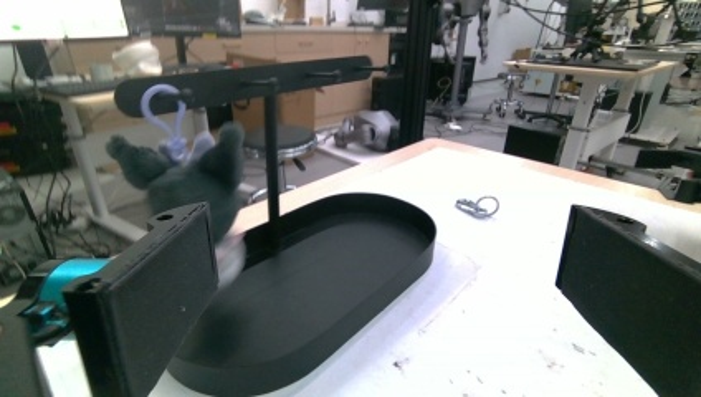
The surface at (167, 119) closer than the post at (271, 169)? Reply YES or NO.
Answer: NO.
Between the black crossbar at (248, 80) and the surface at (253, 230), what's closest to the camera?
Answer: The closer one is the black crossbar at (248, 80).
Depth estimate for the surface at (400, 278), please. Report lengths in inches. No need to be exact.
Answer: The surface at (400, 278) sits about 13 inches away.
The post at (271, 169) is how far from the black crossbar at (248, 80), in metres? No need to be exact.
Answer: Estimated: 0.09 metres.
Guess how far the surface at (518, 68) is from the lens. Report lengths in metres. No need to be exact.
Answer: The surface at (518, 68) sits about 1.91 metres away.
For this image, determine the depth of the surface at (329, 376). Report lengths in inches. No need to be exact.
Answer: It's 10 inches away.
